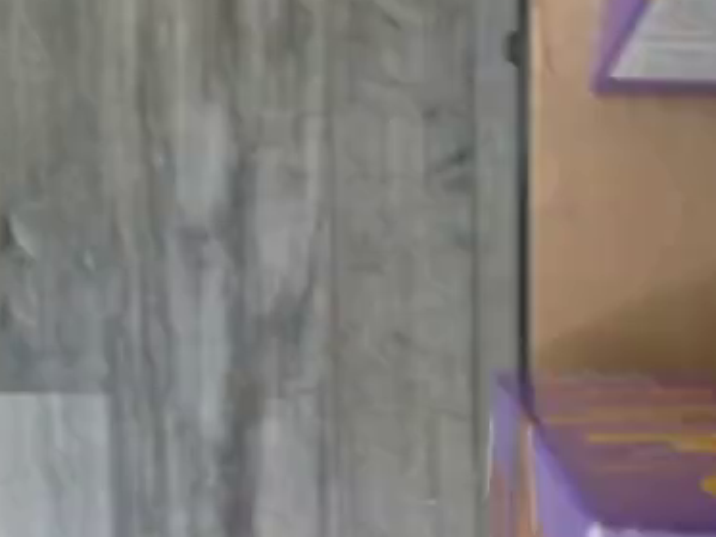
Depth check: which is nearer the camera, pixel <453, 131> or pixel <597, 194>?
=> Pixel <597, 194>.
Compute the depth of pixel <96, 417> in camera coordinates.
=> 0.391 m.
How far does pixel <653, 146> sit from pixel <96, 417>?
=> 0.203 m.
How far apart, point to point, are pixel <597, 194> and pixel <384, 449>?
=> 0.122 m.
Is it the case that pixel <384, 449> is closer to the camera than pixel <653, 146>?
=> No.
What distance separates pixel <453, 365> from the camera?
=> 0.381 m.
Need depth of pixel <450, 108> from the camera.
=> 0.383 m.
